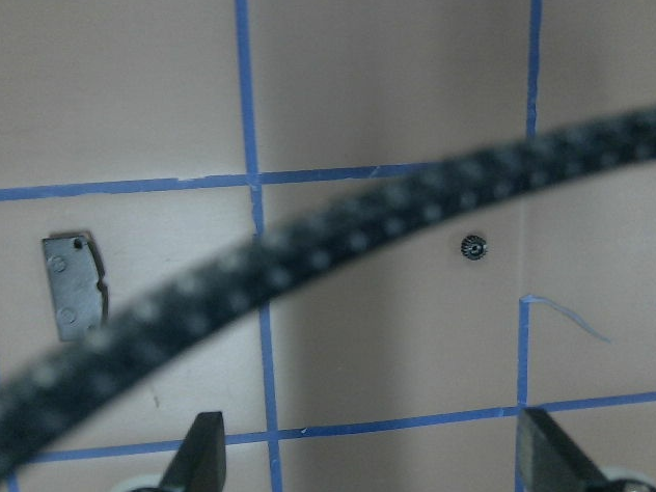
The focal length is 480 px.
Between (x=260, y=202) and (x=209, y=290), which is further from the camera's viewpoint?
(x=260, y=202)

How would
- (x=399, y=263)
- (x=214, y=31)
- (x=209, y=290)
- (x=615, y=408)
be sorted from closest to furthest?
(x=209, y=290) < (x=214, y=31) < (x=399, y=263) < (x=615, y=408)

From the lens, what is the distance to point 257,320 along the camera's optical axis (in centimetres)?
43.3

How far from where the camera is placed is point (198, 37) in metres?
0.388

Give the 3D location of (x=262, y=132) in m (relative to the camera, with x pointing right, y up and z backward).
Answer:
(-0.055, 0.095, -0.404)

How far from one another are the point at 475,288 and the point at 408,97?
182 mm

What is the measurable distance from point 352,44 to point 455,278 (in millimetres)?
223

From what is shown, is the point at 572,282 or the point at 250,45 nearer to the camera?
the point at 250,45

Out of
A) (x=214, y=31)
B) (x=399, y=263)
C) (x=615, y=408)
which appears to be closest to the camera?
(x=214, y=31)

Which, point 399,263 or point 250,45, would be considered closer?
point 250,45

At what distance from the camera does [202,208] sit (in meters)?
0.411

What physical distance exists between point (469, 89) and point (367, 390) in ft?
0.937

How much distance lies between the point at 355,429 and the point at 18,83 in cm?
41.6

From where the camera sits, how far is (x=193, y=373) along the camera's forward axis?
0.438m

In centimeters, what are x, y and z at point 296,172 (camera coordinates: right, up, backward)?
(-2.7, 6.2, -41.1)

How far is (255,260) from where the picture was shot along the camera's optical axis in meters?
0.150

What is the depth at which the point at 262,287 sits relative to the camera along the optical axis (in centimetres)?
14.3

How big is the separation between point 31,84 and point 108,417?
11.56 inches

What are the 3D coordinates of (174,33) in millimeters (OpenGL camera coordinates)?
(-122, 170, -386)

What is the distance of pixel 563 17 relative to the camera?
40.4 centimetres

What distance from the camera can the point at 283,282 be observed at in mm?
149

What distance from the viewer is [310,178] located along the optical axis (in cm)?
41.2

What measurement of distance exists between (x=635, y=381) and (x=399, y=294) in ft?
0.848
